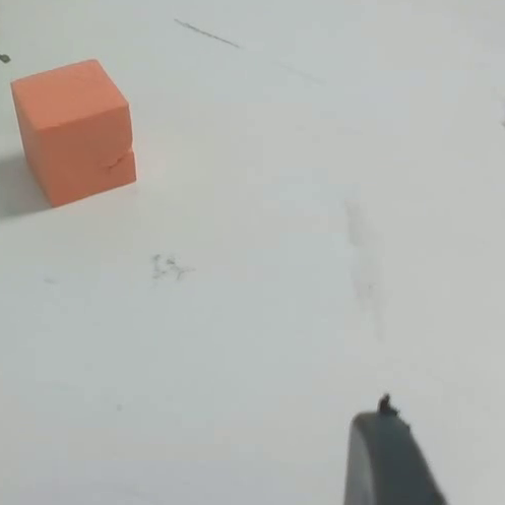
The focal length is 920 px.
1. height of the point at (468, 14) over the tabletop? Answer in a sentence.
Its height is 0.0 centimeters.
